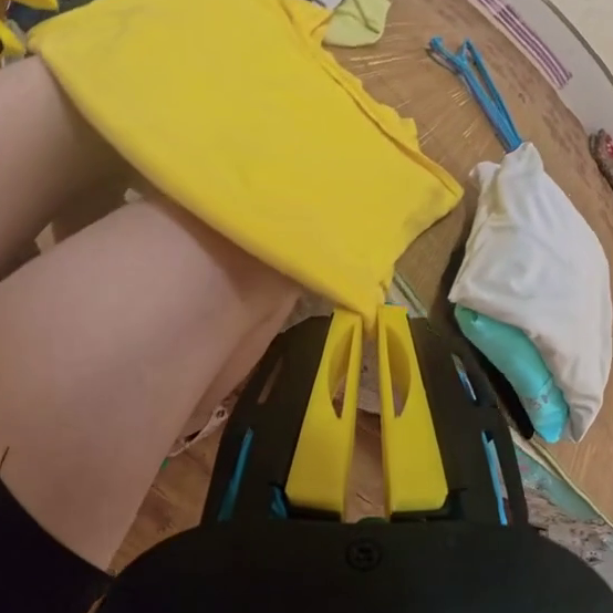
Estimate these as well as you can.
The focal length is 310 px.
shallower of pixel (414,439) and pixel (470,290):
pixel (414,439)
pixel (427,235) depth from viewpoint:
355 mm
depth at pixel (537,453):
364 mm
camera-nearest of pixel (530,225) and pixel (350,89):
pixel (530,225)
pixel (513,377) z distance from camera:
282 mm
pixel (350,89)–pixel (414,439) distance:
391 mm
